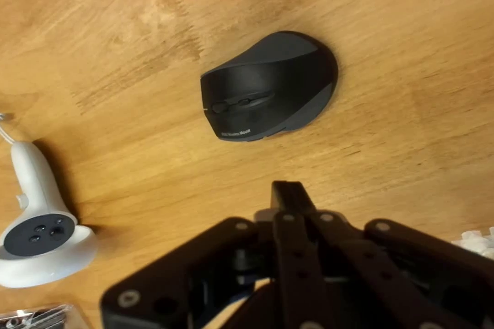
farther of the white handheld controller near x=40, y=205 and the black mouse near x=278, y=87 = white handheld controller
the black mouse near x=278, y=87 long side (centimetres) = 10.3
object width the black mouse near x=278, y=87 (centimetres) = 6.8
straight-line distance the black mouse near x=278, y=87 to the white handheld controller near x=40, y=205 (centimetres) = 25.3
